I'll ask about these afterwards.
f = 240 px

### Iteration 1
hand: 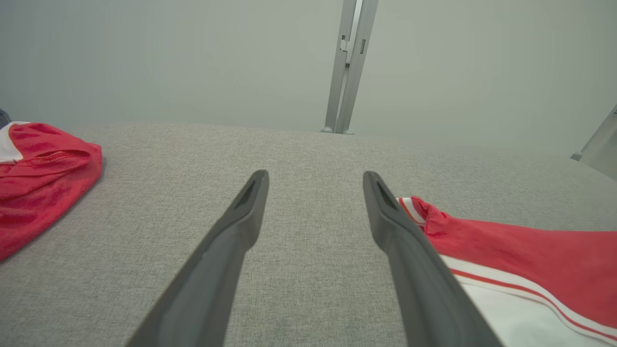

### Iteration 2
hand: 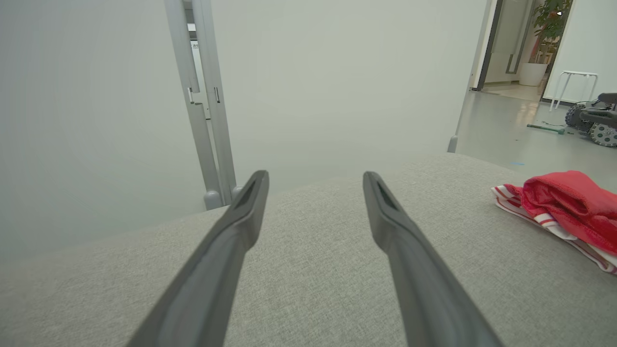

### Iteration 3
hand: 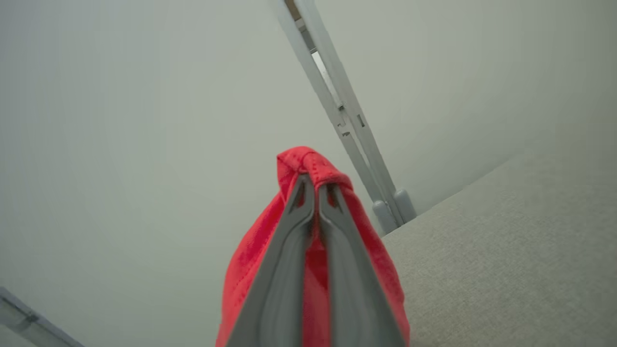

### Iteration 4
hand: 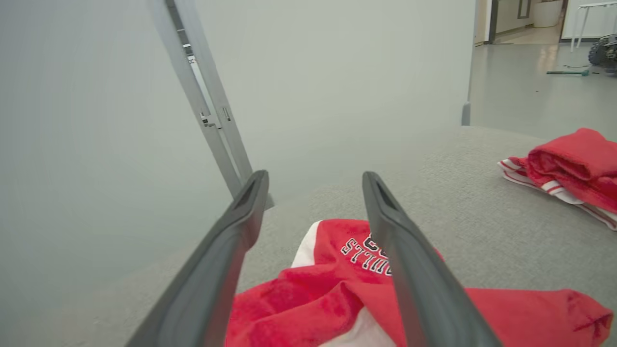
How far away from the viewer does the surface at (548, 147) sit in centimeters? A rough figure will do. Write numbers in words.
Twenty-nine centimetres.
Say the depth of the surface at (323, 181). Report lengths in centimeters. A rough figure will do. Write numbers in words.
Seventy-eight centimetres.
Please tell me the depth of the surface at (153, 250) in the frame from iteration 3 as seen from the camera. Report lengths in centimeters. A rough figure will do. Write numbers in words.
Sixty-three centimetres.
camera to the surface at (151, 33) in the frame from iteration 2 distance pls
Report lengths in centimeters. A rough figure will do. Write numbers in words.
Forty-five centimetres.
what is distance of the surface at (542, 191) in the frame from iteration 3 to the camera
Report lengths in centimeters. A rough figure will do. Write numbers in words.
Thirty-two centimetres.
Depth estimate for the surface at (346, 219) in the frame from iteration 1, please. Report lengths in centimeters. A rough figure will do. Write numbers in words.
Twenty-five centimetres.
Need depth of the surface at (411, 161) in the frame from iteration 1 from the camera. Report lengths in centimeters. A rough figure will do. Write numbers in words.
Thirty-six centimetres.
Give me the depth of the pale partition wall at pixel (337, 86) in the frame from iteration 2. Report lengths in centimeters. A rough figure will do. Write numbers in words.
Sixty-seven centimetres.
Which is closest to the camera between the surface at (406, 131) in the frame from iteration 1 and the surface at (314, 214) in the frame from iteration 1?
The surface at (314, 214) in the frame from iteration 1.
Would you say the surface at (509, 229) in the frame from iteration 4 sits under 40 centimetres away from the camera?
Yes.
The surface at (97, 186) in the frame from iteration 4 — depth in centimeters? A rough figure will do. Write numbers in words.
Fifty-two centimetres.
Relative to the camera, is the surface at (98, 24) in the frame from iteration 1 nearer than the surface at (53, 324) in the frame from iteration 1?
No.
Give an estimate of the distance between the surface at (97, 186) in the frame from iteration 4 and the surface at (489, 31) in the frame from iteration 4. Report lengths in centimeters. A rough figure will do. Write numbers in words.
Four hundred forty-three centimetres.
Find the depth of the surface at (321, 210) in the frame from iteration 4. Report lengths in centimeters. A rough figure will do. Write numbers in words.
Thirty-seven centimetres.
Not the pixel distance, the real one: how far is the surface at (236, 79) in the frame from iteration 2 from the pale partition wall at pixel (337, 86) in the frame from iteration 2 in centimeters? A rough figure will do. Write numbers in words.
Twenty-eight centimetres.
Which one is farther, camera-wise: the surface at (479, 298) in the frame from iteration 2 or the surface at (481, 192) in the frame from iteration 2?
The surface at (481, 192) in the frame from iteration 2.
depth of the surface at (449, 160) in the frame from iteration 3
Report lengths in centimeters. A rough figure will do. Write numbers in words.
Sixty-eight centimetres.
